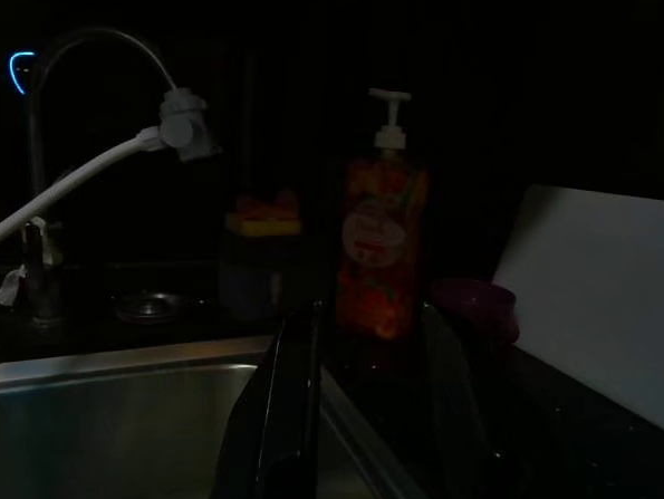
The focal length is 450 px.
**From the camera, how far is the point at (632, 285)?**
0.446 metres

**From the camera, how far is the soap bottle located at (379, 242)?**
0.489 metres

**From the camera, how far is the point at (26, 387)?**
0.427 metres

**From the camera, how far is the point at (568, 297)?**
0.493 metres

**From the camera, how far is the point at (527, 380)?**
0.458 metres

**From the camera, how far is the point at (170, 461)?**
0.485 metres

